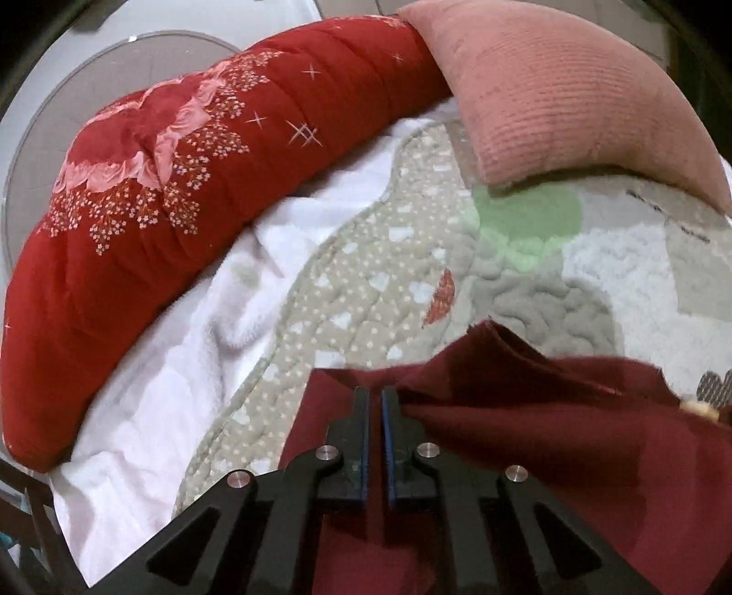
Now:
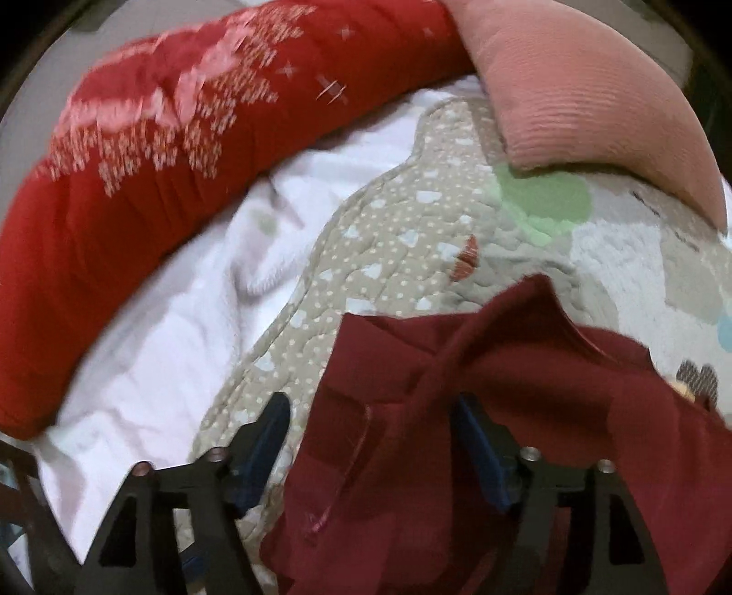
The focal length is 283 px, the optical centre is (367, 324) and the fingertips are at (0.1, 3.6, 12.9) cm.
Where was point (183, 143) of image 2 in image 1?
[163, 202]
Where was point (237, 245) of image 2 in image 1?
[216, 301]
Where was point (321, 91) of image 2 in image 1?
[291, 137]
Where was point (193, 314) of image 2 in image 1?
[182, 367]
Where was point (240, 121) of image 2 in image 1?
[214, 176]
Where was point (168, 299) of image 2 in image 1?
[164, 351]
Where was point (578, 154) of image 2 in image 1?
[557, 161]
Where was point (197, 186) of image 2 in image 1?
[180, 243]
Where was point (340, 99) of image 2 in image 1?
[313, 142]
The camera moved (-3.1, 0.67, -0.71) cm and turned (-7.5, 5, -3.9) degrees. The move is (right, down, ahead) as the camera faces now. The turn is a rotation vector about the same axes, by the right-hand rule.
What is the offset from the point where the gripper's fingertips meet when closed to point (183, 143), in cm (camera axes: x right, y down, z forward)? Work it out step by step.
Match in image 1: (163, 202)
Lens distortion: too large to triangulate
Depth ≈ 14.2 cm
Right of the camera ≈ -13.6 cm
Down from the camera ≈ -13.3 cm
From the fingertips = (right, down, depth) - fingertips = (-13.6, -13.3, 14.2) - (0.1, 3.6, 12.9) = (-13.7, -16.9, 1.3) cm
Between the fingers? no
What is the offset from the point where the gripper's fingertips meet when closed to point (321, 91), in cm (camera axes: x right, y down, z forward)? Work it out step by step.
Match in image 1: (291, 137)
Lens distortion: significant, but it mostly cancels in the depth
With the camera's turn undone = (291, 137) rotated by (7.5, -5, 3.9) degrees = (270, 65)
Shift in x = 270 - 321 = -51 px
Pixels from centre = 270 - 367 = -97 px
Depth = (focal length * move right - pixels from centre * move ahead) / shift = (283 * (-3.1) - (-97) * (-0.71)) / (-51) = (-877.3 - 68.87) / (-51) = -946.17 / (-51) = 18.6 cm
Right of the camera ≈ -4.1 cm
Down from the camera ≈ -20.8 cm
From the fingertips = (right, down, depth) - fingertips = (-4.1, -20.8, 18.6) - (0.1, 3.6, 12.9) = (-4.2, -24.4, 5.7) cm
Between the fingers? no
